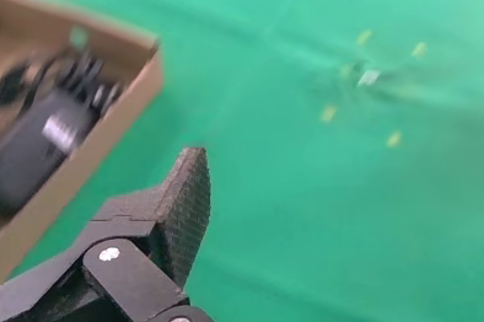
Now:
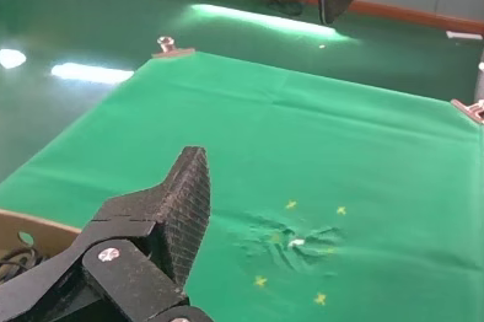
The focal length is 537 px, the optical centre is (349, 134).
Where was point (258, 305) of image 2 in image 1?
[326, 138]
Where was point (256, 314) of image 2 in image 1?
[323, 146]
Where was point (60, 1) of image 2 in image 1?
out of view
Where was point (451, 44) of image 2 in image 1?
out of view
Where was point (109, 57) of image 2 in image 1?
out of view
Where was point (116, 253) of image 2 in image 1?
on the gripper
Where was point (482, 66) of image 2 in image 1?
out of view
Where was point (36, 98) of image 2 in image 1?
out of view
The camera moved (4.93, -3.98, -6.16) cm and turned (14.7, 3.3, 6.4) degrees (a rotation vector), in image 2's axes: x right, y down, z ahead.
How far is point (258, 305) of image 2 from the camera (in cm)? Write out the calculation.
Same point in image 1: (326, 138)
Lens distortion: small
Corrected for the turn = (326, 138) rotated by (-14.7, -3.3, -6.4) degrees = (302, 284)
Disparity in x = 302 - 258 = 44 px
Pixels from centre = 302 - 349 = -47 px
Depth = (focal length · move right - pixels from centre · move ahead) / disparity = (537 · 4.93 - (-47) · (-6.16)) / 44 = (2647.41 - 289.52) / 44 = 2357.89 / 44 = 53.6 cm
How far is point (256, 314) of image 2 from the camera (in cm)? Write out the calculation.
Same point in image 1: (323, 146)
Lens distortion: small
Corrected for the turn = (323, 146) rotated by (-14.7, -3.3, -6.4) degrees = (300, 293)
Disparity in x = 300 - 256 = 44 px
Pixels from centre = 300 - 349 = -49 px
Depth = (focal length · move right - pixels from centre · move ahead) / disparity = (537 · 4.93 - (-49) · (-6.16)) / 44 = (2647.41 - 301.84) / 44 = 2345.57 / 44 = 53.3 cm
